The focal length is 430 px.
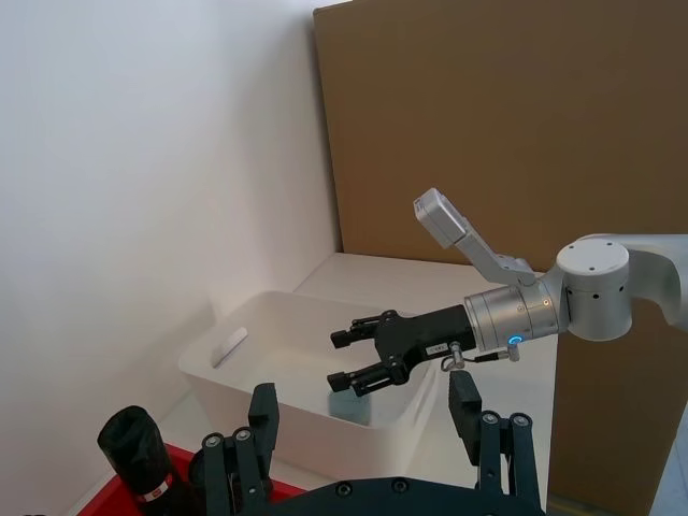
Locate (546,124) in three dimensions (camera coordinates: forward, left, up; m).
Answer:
(0.703, -0.335, 0.213)

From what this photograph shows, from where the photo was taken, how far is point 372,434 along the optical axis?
15.74 inches

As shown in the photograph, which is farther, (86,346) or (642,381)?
(642,381)

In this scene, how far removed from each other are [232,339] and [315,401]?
0.15 meters

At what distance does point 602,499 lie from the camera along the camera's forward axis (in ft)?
3.30

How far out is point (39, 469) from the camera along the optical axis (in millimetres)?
453

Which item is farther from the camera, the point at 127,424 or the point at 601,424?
the point at 601,424

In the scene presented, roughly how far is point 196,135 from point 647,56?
66.4cm

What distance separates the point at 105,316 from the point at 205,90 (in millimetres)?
344

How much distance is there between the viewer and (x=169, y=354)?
1.970 feet

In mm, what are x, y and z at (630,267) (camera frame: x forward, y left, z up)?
(380, -258, -14)

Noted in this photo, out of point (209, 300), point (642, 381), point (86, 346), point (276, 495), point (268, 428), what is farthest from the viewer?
point (642, 381)

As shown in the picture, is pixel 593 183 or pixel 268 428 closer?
pixel 268 428

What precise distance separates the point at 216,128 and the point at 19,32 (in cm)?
26.9

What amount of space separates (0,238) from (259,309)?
333 millimetres

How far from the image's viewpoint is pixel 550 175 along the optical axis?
0.73 m

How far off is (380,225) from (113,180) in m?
0.55

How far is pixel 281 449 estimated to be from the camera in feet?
1.61

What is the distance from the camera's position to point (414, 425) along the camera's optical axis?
457 millimetres

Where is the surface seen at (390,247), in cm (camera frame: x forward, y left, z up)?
(93.8, -9.9, 0.9)

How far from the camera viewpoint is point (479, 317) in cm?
39.8

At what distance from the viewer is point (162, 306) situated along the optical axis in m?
0.58

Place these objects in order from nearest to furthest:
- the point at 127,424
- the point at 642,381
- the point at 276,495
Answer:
the point at 127,424, the point at 276,495, the point at 642,381
